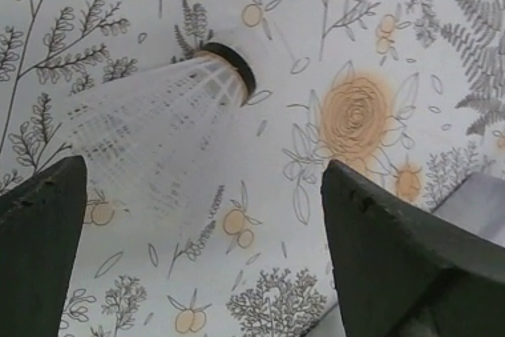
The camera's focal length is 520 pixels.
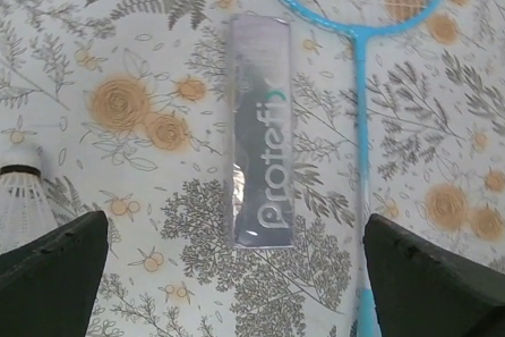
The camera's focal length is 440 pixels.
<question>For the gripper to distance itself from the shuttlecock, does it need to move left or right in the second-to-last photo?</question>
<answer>right</answer>
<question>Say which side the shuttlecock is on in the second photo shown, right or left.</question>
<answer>left</answer>
